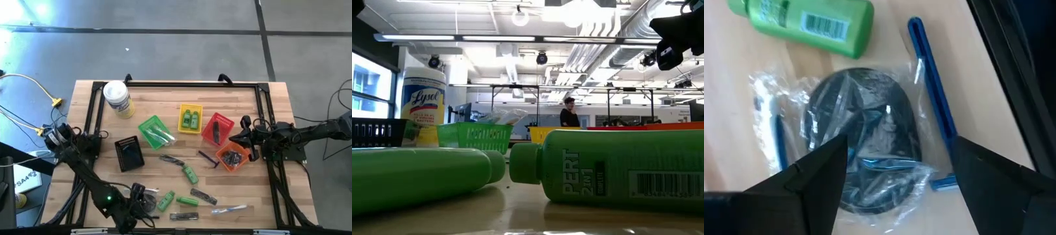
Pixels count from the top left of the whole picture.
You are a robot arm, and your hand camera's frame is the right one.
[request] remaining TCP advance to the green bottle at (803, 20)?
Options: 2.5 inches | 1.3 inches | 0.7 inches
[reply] 2.5 inches
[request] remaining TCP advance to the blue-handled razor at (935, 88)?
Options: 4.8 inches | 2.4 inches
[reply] 2.4 inches
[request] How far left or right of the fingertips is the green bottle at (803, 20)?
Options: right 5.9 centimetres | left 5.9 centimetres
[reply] left 5.9 centimetres
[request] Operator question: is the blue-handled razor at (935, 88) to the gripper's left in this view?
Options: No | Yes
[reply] No
